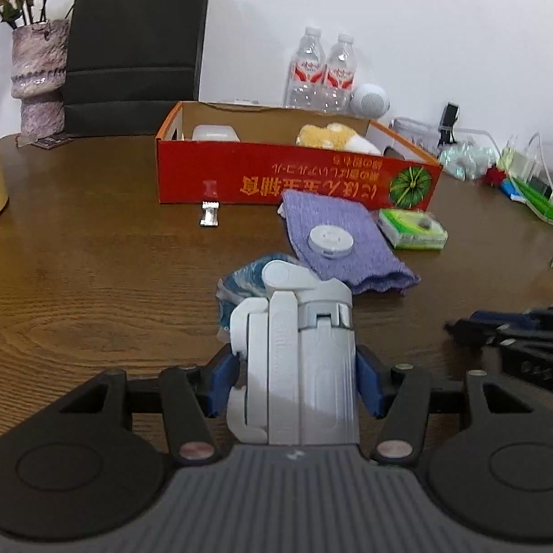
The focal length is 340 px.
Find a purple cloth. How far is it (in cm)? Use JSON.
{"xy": [371, 265], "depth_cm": 27.7}
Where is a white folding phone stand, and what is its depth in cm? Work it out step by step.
Position in the image: (295, 339)
Edge pixels: (234, 352), (355, 352)
Size in pixels = 355 - 234 = 121 px
Actual size ≈ 4.9 cm
Depth = focal length · actual size / size in pixels = 340 · 4.9 / 121 = 13.8 cm
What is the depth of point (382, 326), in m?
0.237
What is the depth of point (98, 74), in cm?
43.7
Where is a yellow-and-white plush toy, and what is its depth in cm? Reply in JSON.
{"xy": [335, 137], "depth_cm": 47.0}
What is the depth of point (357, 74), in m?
0.627
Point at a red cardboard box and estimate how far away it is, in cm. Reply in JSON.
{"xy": [252, 169], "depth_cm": 32.3}
